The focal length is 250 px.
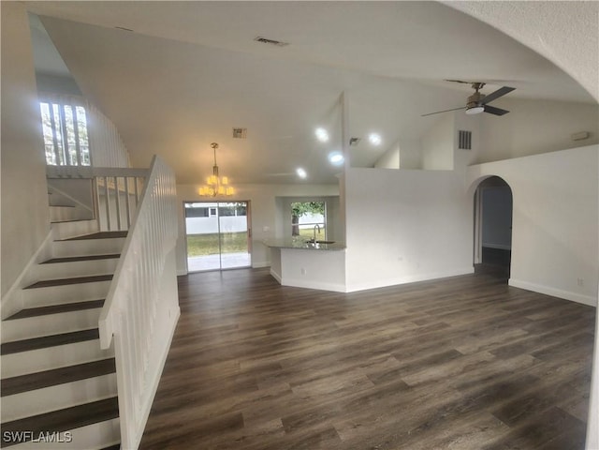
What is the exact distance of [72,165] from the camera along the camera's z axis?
3.44 meters

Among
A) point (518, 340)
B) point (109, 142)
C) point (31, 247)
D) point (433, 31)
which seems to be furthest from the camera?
point (109, 142)

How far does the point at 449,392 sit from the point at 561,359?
1.52m

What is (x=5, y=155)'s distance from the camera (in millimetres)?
2025

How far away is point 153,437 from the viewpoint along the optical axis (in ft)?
6.04

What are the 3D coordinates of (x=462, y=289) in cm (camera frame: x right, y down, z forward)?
(327, 129, 495)

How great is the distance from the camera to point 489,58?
7.61 feet

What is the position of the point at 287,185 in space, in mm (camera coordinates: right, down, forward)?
(-369, -1256, 7801)

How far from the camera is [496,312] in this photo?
3.87 meters

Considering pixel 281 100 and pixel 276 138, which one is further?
pixel 276 138

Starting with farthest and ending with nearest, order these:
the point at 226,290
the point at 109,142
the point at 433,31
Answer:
the point at 226,290
the point at 109,142
the point at 433,31

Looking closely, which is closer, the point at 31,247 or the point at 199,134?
the point at 31,247

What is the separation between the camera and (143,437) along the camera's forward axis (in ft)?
6.04

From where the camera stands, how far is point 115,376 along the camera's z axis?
1.85 meters

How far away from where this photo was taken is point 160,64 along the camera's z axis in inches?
146

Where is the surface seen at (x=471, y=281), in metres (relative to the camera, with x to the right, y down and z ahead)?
(3.76, 1.24, 5.41)

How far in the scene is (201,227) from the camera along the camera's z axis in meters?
7.33

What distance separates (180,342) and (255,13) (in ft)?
11.8

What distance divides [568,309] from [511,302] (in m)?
0.68

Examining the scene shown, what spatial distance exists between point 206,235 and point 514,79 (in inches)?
284

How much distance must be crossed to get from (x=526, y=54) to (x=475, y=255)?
636cm

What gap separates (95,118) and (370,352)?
522 cm

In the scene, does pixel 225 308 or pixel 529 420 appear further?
pixel 225 308
